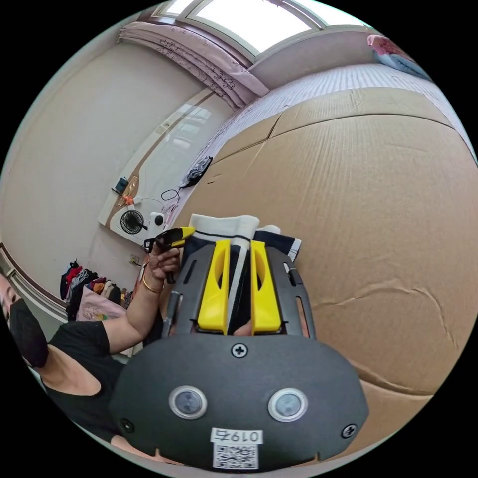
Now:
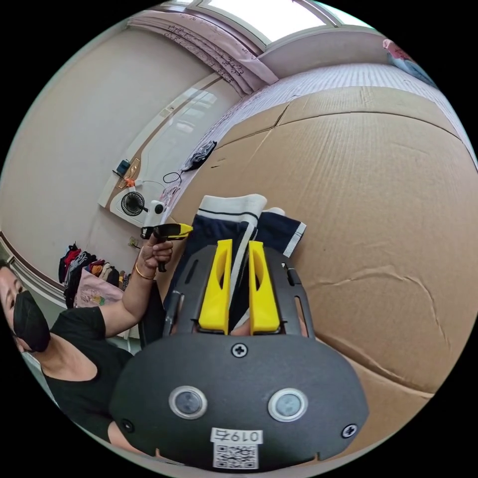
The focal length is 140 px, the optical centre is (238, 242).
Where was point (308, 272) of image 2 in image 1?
[310, 292]
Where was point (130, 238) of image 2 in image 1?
[131, 256]
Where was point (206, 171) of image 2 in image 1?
[202, 187]
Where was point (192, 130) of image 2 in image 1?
[189, 145]
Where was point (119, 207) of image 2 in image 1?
[118, 225]
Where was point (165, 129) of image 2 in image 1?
[162, 146]
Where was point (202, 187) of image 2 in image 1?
[199, 204]
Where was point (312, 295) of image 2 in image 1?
[315, 316]
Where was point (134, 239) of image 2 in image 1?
[134, 256]
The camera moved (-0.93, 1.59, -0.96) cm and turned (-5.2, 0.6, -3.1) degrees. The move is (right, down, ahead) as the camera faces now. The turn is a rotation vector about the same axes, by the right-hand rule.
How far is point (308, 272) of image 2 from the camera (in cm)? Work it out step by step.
Same point in image 1: (310, 292)
Lens distortion: too large to triangulate
Depth by eye ≈ 20.4 cm
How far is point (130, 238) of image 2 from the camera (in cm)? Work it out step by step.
Same point in image 1: (131, 256)
Lens distortion: too large to triangulate
Depth by eye ≈ 170.8 cm
